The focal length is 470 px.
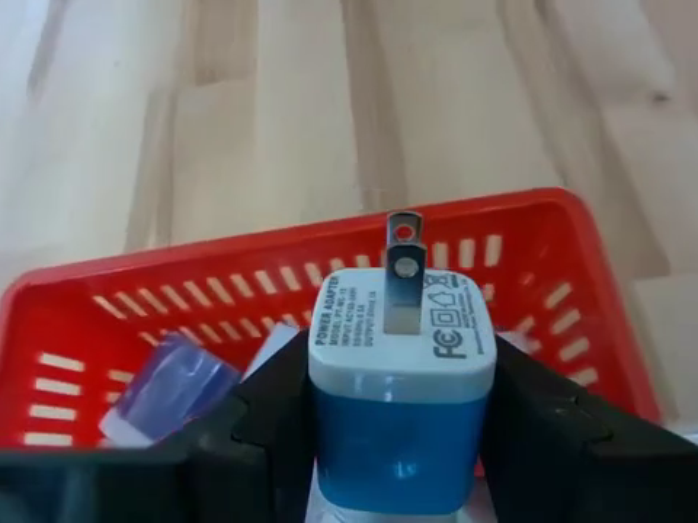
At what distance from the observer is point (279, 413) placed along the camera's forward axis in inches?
2.60

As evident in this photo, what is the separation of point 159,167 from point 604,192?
0.562 ft

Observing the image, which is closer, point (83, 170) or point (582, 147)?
point (582, 147)

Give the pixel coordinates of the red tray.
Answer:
[564, 249]

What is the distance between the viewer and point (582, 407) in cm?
6.8

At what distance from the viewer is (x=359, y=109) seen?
0.192 metres

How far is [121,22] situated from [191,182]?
0.115m

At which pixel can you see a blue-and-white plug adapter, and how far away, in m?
(400, 381), 0.072 m

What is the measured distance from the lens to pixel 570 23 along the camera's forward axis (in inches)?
7.53

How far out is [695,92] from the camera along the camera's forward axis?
0.169m

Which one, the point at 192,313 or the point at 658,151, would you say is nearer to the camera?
the point at 192,313

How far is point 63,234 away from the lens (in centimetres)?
19.1

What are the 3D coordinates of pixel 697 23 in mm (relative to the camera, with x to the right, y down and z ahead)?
(135, -92, 181)

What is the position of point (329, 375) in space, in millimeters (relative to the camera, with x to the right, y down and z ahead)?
(-3, 18, 73)

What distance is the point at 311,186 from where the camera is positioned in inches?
7.09

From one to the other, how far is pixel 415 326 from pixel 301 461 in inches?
1.12

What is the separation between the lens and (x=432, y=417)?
7.5cm

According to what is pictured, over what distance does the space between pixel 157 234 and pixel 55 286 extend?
72 mm

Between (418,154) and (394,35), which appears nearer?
(418,154)
